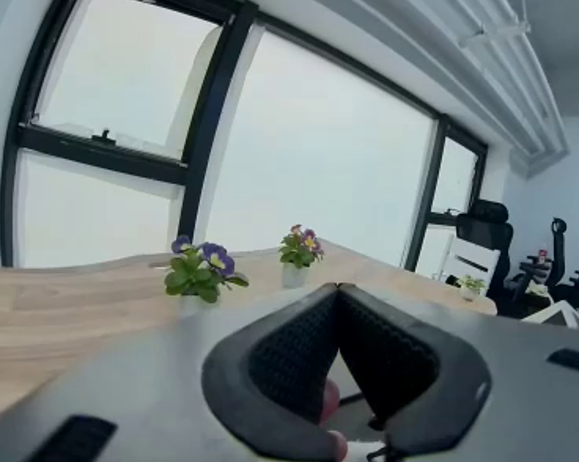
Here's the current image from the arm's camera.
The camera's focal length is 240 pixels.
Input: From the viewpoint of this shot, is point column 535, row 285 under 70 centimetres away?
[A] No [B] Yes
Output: [A]
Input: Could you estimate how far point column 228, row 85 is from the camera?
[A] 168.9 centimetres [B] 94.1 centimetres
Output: [B]
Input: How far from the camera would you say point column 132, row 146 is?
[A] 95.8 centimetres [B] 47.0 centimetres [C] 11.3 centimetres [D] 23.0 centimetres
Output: [A]
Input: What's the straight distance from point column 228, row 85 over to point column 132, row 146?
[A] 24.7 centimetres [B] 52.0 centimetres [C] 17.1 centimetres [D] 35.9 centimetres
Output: [B]
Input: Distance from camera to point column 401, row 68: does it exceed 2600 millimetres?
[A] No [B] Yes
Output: [A]
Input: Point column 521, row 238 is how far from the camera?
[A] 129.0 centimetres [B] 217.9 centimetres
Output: [B]
